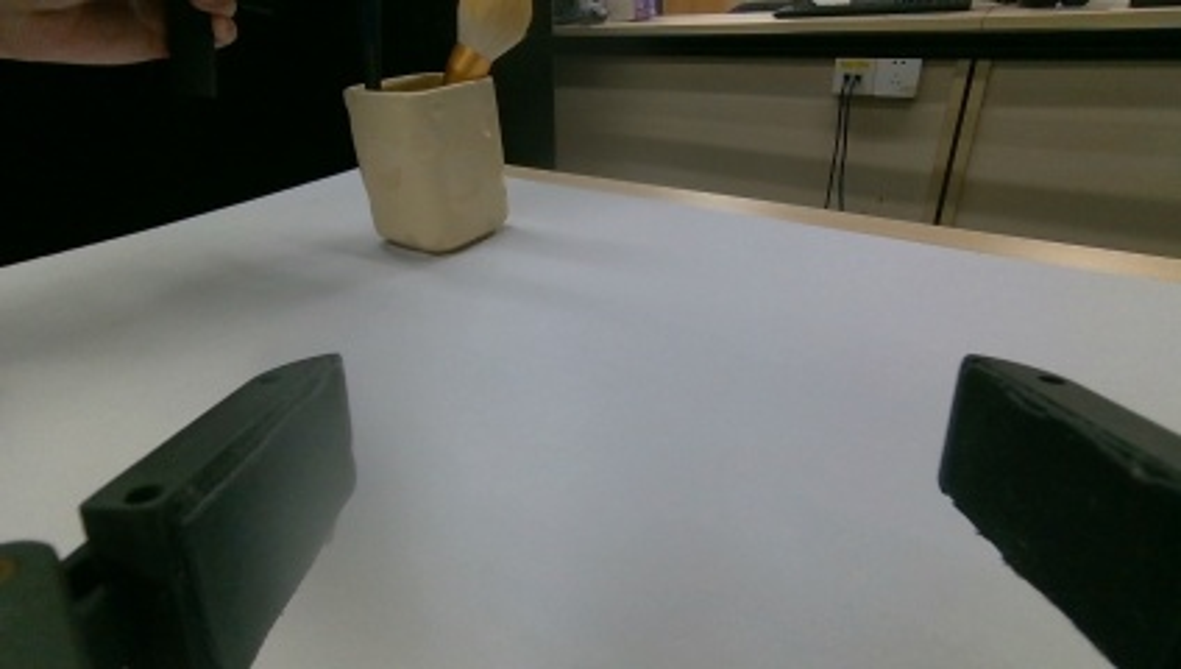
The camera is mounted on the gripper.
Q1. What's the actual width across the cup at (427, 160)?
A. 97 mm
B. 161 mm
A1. A.

